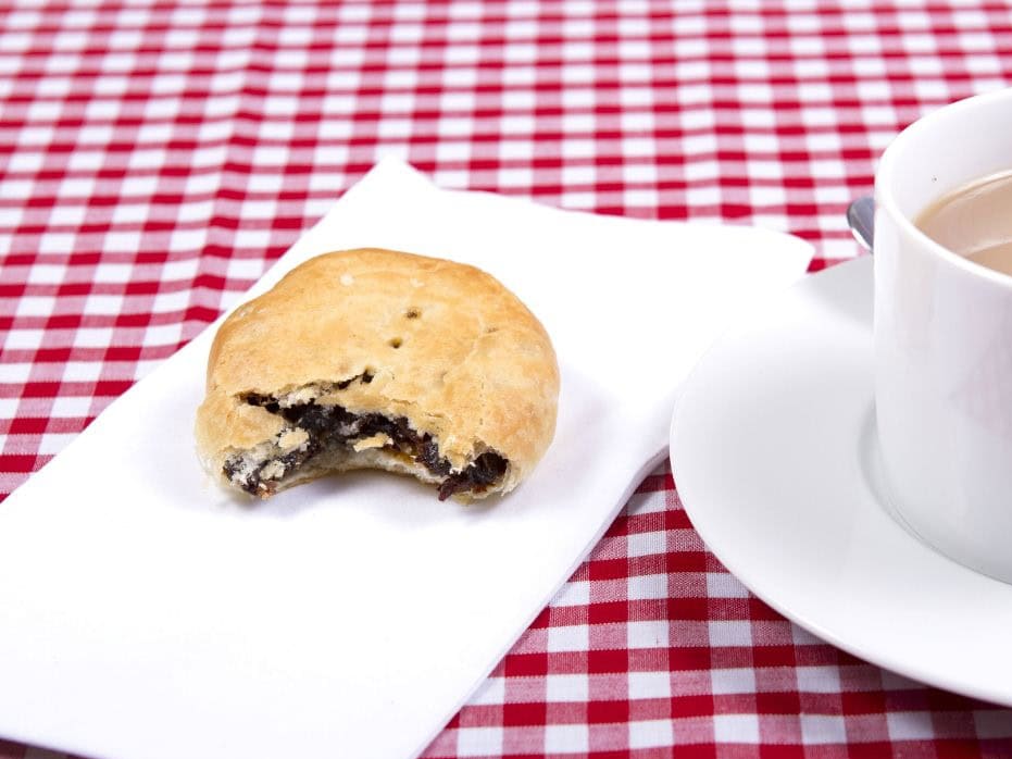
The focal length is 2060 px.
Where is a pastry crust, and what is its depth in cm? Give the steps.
Pixel: (380, 371)
Edge pixels: (209, 381), (556, 365)
Size in the image = √((556 - 209)² + (381 - 365)²) = 347 px
Physical size ≈ 7.0 cm
Depth = focal length × physical size / size in the image = 2060 × 7.0 / 347 = 41.6 cm
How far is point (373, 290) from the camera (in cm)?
42.7
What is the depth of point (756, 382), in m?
0.409
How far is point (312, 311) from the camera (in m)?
0.421
